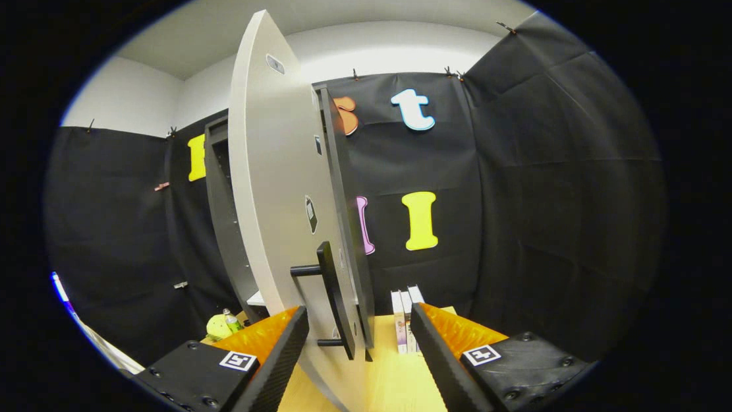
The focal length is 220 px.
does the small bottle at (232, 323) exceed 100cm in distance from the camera No.
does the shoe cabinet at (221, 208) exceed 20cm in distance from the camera Yes.
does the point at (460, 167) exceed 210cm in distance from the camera No.
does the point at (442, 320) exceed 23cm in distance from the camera No.
